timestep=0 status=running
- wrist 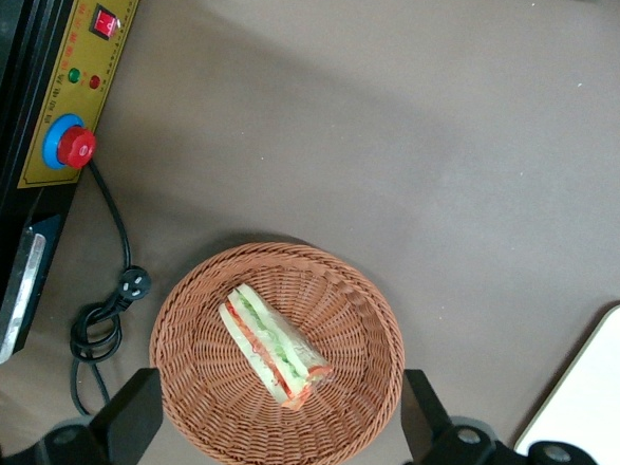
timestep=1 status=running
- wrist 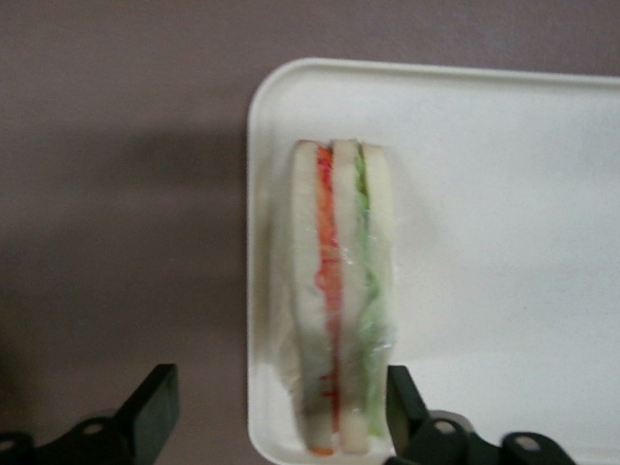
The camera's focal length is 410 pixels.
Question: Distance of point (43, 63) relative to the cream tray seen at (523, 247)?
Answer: About 29.0 cm.

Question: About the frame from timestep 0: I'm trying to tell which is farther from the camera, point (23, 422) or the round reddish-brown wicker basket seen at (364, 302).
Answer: Point (23, 422).

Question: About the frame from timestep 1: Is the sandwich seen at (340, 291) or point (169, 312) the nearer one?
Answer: The sandwich seen at (340, 291).

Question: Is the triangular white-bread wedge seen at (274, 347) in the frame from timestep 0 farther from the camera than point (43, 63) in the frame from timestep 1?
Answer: Yes.

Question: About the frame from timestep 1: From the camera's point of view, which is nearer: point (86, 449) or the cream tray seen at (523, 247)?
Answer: Point (86, 449).

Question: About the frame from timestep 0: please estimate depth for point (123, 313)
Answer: About 51.8 cm.

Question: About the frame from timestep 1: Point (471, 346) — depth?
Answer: About 26.4 cm.

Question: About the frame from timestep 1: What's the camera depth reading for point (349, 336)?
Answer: About 15.3 cm.

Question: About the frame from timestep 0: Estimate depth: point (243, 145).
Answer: About 47.8 cm.

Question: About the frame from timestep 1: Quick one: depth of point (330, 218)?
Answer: About 16.1 cm.

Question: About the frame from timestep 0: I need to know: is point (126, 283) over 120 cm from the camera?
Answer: No.

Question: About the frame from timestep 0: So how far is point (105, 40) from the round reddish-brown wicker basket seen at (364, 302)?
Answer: About 38.6 cm.

